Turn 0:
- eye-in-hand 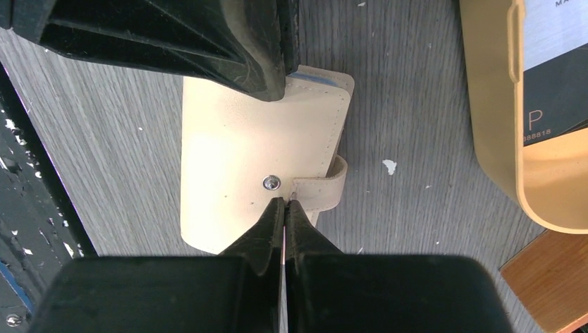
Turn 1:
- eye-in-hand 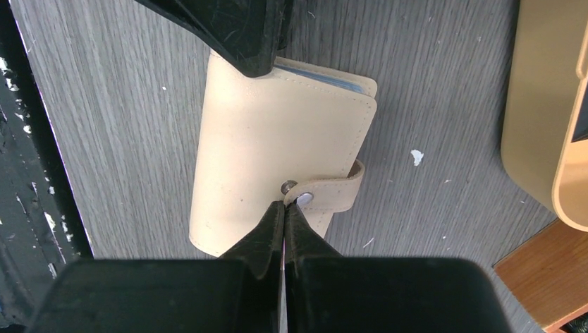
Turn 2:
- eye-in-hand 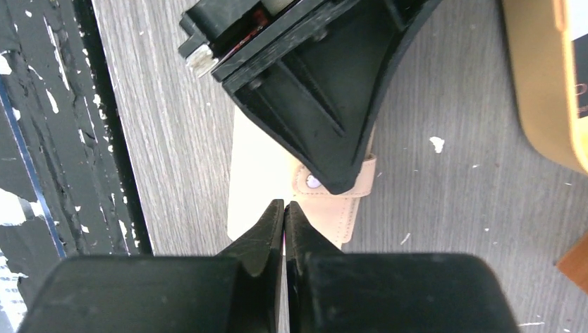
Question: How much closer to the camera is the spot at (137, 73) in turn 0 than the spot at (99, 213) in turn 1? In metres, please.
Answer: 0.027 metres

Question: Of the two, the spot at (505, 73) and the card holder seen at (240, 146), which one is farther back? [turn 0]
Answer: the card holder seen at (240, 146)

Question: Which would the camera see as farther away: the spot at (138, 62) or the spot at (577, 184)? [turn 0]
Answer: the spot at (577, 184)

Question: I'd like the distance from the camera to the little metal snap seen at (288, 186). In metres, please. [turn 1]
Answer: approximately 0.143 metres

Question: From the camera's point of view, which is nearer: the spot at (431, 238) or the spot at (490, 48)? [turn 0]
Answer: the spot at (490, 48)

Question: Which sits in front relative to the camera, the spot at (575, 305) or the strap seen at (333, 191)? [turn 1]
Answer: the strap seen at (333, 191)

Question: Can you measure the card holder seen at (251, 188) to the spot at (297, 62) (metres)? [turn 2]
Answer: approximately 0.085 metres

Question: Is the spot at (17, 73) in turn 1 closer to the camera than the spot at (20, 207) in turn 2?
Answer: yes

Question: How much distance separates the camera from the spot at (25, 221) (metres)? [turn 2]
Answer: approximately 0.209 metres

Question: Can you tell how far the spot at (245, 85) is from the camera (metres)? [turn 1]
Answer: approximately 0.123 metres

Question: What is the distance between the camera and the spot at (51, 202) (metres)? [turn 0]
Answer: approximately 0.181 metres

